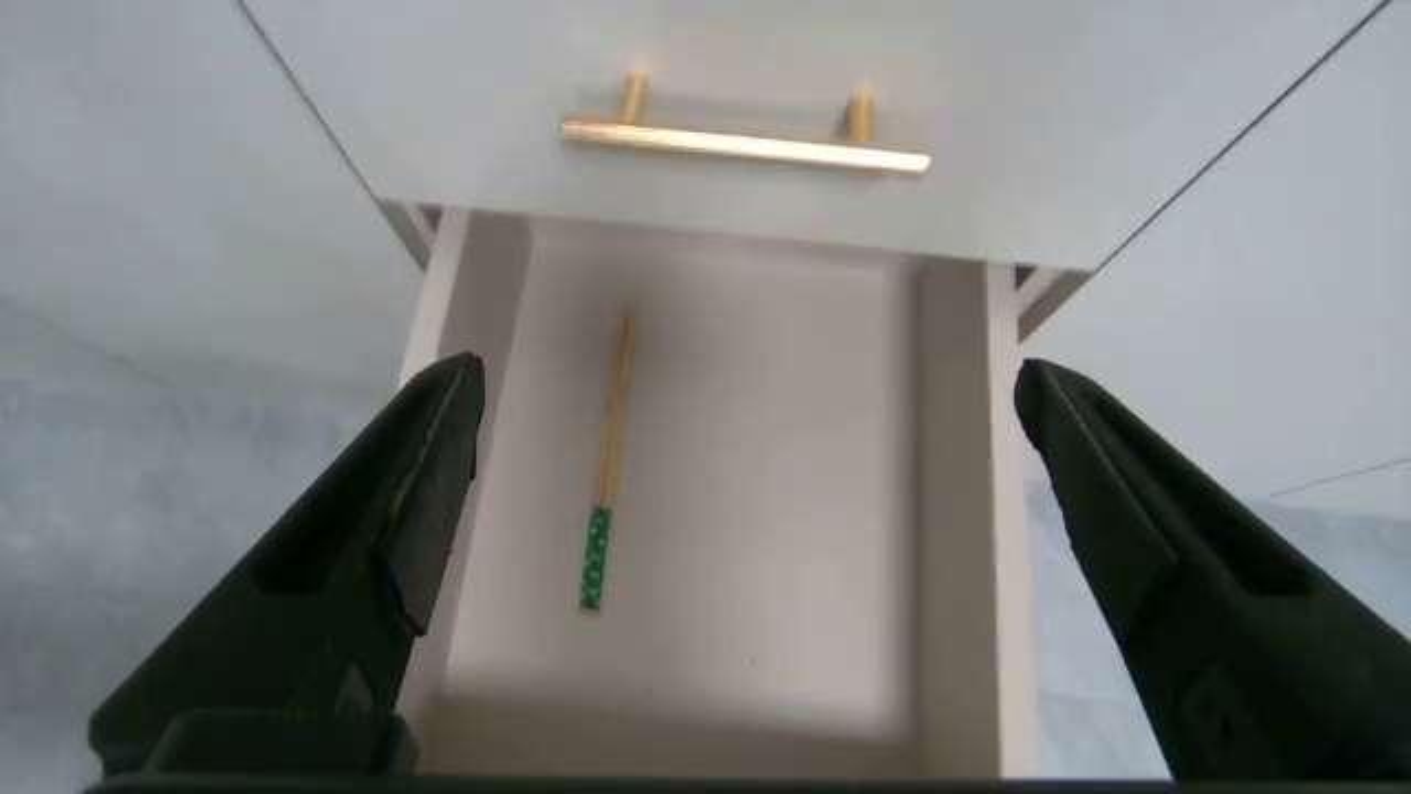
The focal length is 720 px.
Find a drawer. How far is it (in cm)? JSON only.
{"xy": [1070, 102], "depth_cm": 23.0}
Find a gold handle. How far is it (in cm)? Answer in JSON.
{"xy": [625, 131], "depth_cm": 25.7}
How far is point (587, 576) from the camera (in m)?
0.511
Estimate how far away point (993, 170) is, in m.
0.264
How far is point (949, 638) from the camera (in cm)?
44.8
